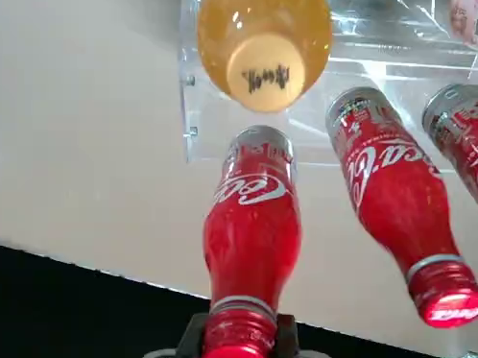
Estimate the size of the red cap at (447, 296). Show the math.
Real size: about 2.8 cm
Endpoints: (431, 264), (461, 324)
Size in pixels = sqrt((461 - 431)^2 + (324 - 264)^2) = 67 px
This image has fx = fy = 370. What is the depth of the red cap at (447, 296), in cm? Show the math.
Depth = focal length * real size / size in pixels = 370 * 2.8 / 67 = 15.5 cm
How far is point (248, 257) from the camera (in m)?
0.150
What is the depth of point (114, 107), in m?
0.450
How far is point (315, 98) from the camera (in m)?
0.284
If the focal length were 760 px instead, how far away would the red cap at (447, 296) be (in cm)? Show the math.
Depth = focal length * real size / size in pixels = 760 * 2.8 / 67 = 31.8 cm
